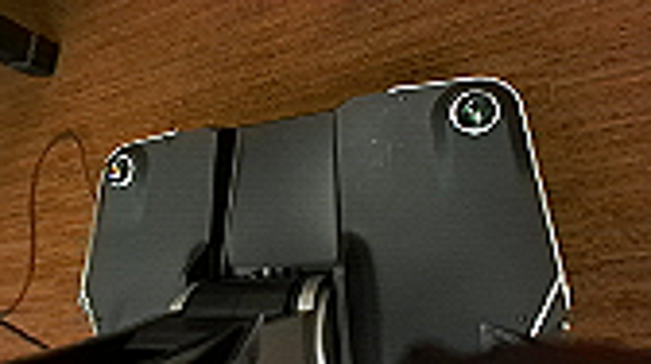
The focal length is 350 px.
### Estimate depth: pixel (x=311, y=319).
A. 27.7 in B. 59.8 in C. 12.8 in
C

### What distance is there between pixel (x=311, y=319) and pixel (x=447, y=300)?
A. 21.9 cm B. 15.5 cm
B

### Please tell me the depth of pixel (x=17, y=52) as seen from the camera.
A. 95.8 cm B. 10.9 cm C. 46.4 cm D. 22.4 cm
A

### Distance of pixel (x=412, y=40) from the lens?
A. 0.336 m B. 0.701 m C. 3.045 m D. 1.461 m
B

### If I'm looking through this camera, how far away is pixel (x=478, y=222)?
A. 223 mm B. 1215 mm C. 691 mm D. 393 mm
D

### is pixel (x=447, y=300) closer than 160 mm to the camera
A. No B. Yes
A

